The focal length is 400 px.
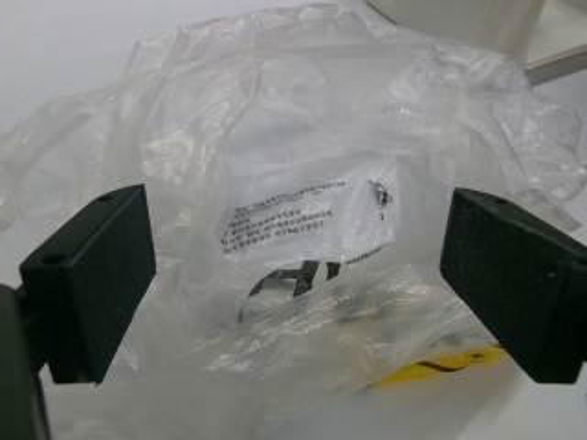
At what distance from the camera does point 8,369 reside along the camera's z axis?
51 millimetres

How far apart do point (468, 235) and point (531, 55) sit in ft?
1.345

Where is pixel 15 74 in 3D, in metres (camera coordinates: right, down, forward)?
(-0.203, -0.107, 0.278)

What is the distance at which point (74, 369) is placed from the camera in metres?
0.074

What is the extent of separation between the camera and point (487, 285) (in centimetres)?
9.3

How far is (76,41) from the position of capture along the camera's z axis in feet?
1.032

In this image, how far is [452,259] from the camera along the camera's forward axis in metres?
0.106

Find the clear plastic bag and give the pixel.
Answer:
[277, 211]

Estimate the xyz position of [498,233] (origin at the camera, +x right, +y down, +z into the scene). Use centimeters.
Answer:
(4.4, 0.3, 8.9)

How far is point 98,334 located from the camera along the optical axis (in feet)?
0.254

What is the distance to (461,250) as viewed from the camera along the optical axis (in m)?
0.102

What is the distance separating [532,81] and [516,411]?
0.331 m

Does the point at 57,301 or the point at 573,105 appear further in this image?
the point at 573,105

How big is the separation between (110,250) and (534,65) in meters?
0.455

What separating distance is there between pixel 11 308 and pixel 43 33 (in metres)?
0.340

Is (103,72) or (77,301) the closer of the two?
(77,301)

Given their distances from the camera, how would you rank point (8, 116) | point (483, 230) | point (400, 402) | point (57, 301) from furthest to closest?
point (8, 116) → point (400, 402) → point (483, 230) → point (57, 301)

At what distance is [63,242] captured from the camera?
0.074 metres
